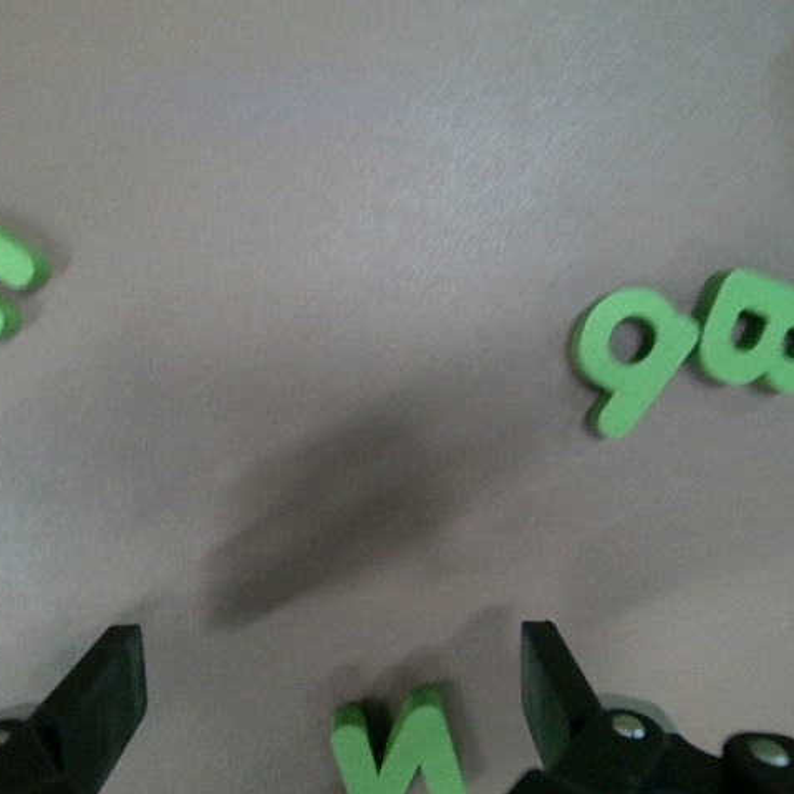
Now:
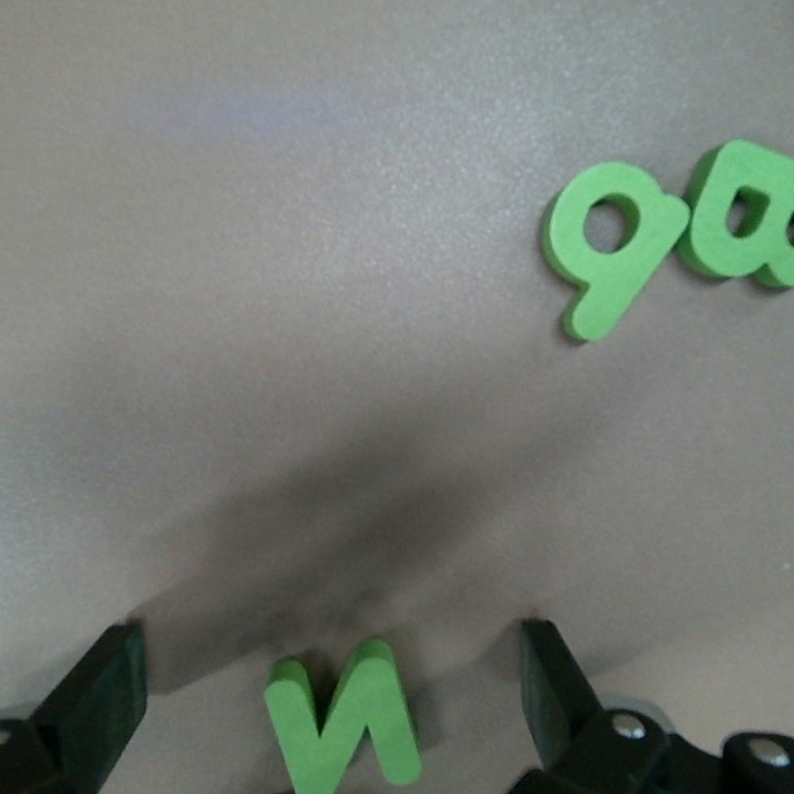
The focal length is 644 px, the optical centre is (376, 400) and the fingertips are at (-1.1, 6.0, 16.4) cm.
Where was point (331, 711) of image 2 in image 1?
[388, 752]
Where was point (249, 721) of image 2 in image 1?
[315, 761]
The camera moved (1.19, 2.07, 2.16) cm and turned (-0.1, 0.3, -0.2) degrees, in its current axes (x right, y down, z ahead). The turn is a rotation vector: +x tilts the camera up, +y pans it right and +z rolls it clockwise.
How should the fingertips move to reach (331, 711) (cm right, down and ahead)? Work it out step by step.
Match in image 1: (388, 752)
Lens distortion: small
With the camera's turn undone = (388, 752) rotated by (0.1, -0.3, 0.2) degrees = (383, 751)
Shift in x = 383 - 331 = 52 px
Pixels from centre = 383 - 376 = 7 px
Depth = (focal length * move right - pixels from centre * move ahead) / shift = (644 * 1.19 - 7 * 2.16) / 52 = (766.36 - 15.12) / 52 = 751.24 / 52 = 14.4 cm
Right of the camera = (x - centre x) * depth / focal length = (331 - 376) * 14.4 / 644 = -1.0 cm
Down from the camera = (y - centre y) * depth / focal length = (711 - 400) * 14.4 / 644 = 7.0 cm
Offset = (right, down, depth) - fingertips = (-1.0, 7.0, 14.4) - (-1.1, 6.0, 16.4) = (0.1, 1.0, -2.0) cm
Between the fingers? yes
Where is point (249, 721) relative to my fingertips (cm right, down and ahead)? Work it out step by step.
Match in image 1: (315, 761)
Lens distortion: small
With the camera's turn undone = (315, 761) rotated by (0.1, -0.3, 0.2) degrees = (310, 759)
Shift in x = 310 - 249 = 61 px
Pixels from centre = 310 - 376 = -66 px
Depth = (focal length * move right - pixels from centre * move ahead) / shift = (644 * 1.19 - (-66) * 2.16) / 61 = (766.36 - (-142.56)) / 61 = 908.92 / 61 = 14.9 cm
Right of the camera = (x - centre x) * depth / focal length = (249 - 376) * 14.9 / 644 = -2.9 cm
Down from the camera = (y - centre y) * depth / focal length = (721 - 400) * 14.9 / 644 = 7.4 cm
Offset = (right, down, depth) - fingertips = (-2.9, 7.4, 14.9) - (-1.1, 6.0, 16.4) = (-1.8, 1.4, -1.5) cm
Between the fingers? maybe
